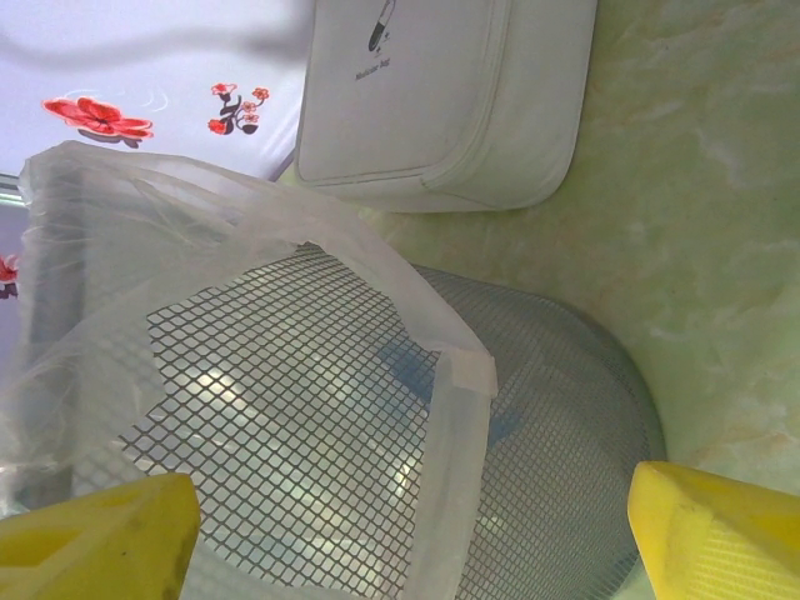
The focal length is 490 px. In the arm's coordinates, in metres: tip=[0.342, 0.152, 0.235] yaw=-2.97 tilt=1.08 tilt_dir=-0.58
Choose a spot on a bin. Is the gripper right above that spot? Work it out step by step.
Bin: pixel (550, 375)
Going straight down, the gripper lands: right of the image
Gap right in the image ≈ -0.068 m
Gap up in the image ≈ 0.028 m
Image right, in the arm's axes = (cos(yaw), sin(yaw)) = (cos(-2.97), sin(-2.97)) = (-0.985, -0.171)
Image up, in the arm's axes = (-sin(yaw), cos(yaw)) = (0.171, -0.985)
Move = gap right × image right + gap up × image up = -0.068 × (-0.985, -0.171) + 0.028 × (0.171, -0.985) = (0.072, -0.016) m
New position = tip + move = (0.342, 0.152) + (0.072, -0.016) = (0.414, 0.136) m
Length of the move = √(0.072² + (-0.016)²) = 0.074 m
Lined up (within 0.02 m)? 0.074 ≥ 0.02, so no
